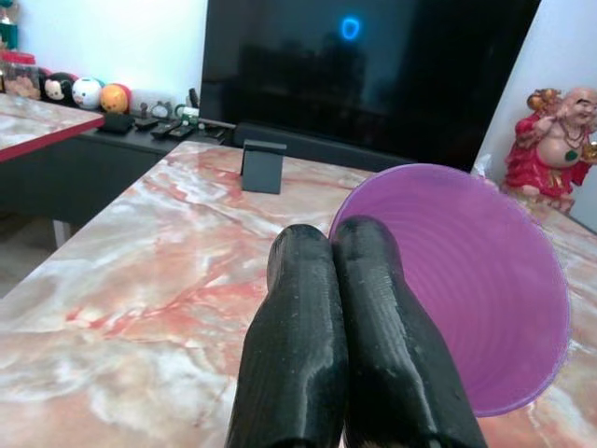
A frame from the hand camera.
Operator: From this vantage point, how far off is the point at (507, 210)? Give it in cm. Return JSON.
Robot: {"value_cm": 12.5}
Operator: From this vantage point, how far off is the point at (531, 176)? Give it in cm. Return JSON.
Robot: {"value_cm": 135.4}
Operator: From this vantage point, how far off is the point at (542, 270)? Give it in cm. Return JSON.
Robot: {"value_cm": 11.8}
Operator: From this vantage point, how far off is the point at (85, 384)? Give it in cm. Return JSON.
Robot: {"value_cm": 25.0}
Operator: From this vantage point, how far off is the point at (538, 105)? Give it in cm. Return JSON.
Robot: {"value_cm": 136.1}
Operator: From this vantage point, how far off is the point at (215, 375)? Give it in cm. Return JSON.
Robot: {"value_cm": 27.5}
